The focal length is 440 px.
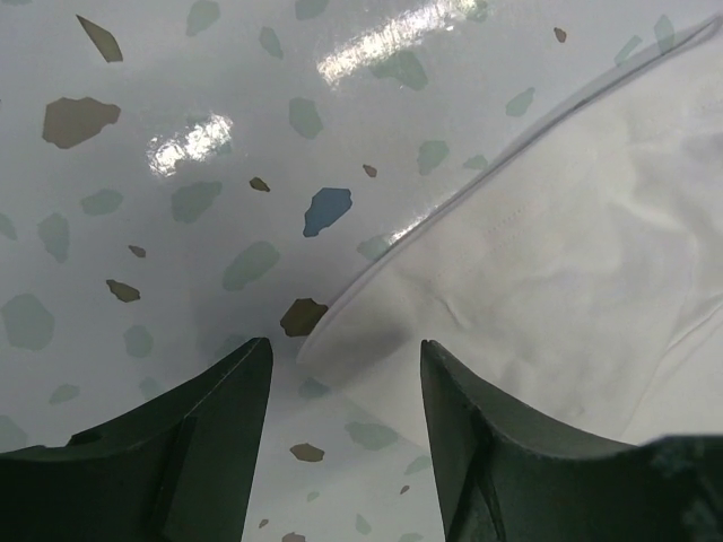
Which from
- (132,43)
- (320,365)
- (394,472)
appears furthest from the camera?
(394,472)

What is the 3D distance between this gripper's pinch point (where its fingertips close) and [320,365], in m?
0.02

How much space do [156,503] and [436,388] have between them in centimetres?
7.2

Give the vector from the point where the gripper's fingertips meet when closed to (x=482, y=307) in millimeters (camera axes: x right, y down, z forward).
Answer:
(51, -12, 17)

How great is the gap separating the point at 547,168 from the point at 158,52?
124mm

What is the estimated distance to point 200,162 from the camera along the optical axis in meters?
0.13

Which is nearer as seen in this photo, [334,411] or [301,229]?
[301,229]

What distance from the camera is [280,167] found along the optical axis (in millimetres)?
133

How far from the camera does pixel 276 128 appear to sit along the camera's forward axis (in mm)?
129

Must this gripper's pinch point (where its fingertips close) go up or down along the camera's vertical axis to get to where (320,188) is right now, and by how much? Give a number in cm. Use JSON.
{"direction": "up", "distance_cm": 5.1}

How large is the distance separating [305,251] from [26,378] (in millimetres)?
99

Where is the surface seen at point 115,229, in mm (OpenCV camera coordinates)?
(-75, -13, 130)

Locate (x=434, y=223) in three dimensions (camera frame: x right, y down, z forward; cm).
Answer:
(2.2, -1.7, 14.9)

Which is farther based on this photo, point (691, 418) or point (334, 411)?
point (691, 418)

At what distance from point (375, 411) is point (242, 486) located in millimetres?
69

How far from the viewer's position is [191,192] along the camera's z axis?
0.430 ft

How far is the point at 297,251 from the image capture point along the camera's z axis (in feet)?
0.47

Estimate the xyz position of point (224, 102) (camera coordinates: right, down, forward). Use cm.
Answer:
(-4.1, -4.9, 12.4)

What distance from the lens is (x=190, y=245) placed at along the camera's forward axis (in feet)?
0.45

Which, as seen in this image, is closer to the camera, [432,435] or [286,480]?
[432,435]

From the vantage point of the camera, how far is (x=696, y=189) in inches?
6.52

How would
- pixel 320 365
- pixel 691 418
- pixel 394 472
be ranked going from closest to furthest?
pixel 320 365
pixel 394 472
pixel 691 418

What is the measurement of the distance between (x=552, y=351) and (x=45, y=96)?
0.624 feet

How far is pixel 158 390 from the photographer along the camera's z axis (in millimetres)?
151

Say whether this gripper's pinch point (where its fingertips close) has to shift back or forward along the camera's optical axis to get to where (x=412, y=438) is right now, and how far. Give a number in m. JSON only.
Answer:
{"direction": "forward", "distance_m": 0.033}

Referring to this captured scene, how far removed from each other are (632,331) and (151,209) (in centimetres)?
18.9

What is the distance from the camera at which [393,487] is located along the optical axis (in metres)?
0.19
